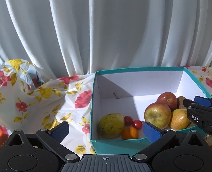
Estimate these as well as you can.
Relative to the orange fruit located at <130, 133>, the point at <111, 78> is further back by 9.8 cm.
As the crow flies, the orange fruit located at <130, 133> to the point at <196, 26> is 56.3 cm.
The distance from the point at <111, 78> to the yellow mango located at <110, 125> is 14.4 cm.
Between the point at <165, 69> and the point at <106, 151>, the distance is 28.1 cm.
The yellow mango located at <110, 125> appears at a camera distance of 24.7 cm.
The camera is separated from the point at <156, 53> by 49.5 cm.
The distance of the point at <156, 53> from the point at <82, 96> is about 37.5 cm.
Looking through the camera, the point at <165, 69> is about 32.4 cm away.
